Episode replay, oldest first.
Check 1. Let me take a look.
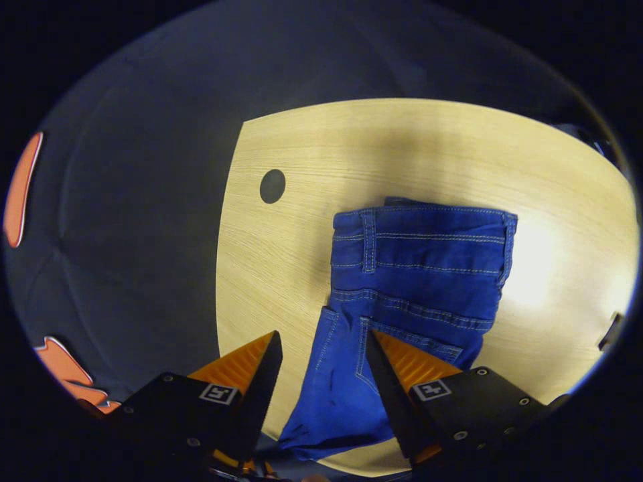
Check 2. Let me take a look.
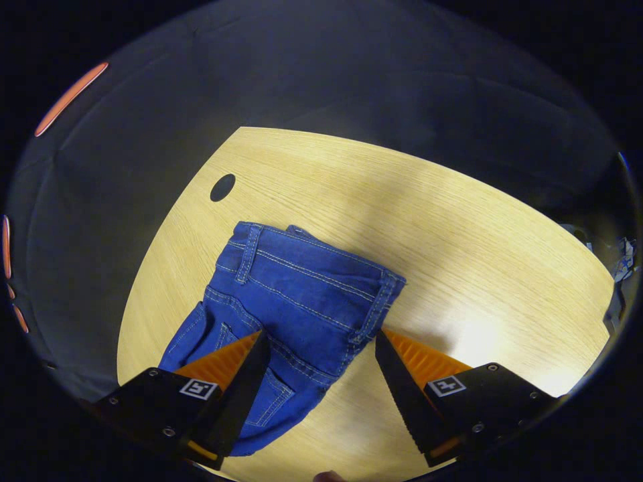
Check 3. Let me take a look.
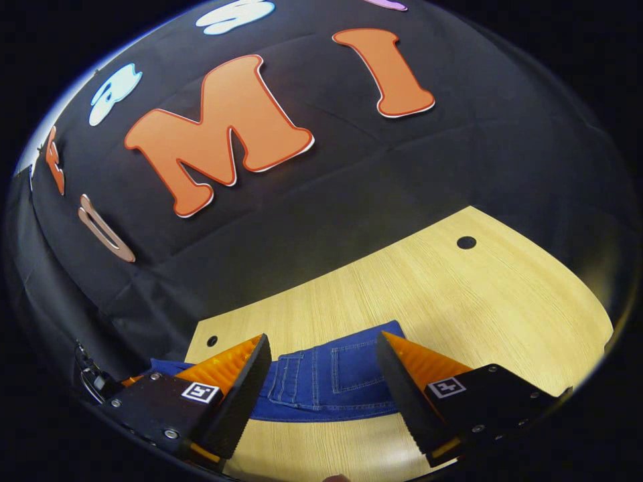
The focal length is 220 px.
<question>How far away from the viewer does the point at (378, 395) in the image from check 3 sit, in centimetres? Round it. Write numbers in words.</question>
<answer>twenty-four centimetres</answer>
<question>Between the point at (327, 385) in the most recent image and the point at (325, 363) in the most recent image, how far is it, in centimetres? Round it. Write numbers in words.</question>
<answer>five centimetres</answer>
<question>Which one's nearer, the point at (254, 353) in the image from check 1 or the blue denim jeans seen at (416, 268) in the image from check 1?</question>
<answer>the point at (254, 353) in the image from check 1</answer>
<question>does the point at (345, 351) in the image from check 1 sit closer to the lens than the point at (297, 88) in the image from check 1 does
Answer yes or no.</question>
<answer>yes</answer>
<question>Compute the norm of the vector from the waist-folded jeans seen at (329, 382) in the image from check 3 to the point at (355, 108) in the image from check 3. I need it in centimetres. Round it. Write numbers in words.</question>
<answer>fifty-nine centimetres</answer>
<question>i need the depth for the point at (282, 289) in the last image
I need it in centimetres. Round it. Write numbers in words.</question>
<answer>sixty-four centimetres</answer>
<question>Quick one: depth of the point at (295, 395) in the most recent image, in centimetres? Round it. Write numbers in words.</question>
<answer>twenty-nine centimetres</answer>
